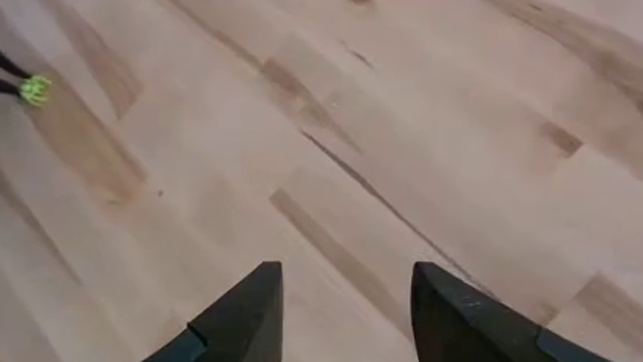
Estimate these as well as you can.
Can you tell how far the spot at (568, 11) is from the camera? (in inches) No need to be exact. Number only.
11
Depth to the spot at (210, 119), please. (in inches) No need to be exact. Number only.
13
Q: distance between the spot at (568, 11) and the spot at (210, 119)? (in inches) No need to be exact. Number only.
8
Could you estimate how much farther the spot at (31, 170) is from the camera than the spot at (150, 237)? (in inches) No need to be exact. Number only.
2
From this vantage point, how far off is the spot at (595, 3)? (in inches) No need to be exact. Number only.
10
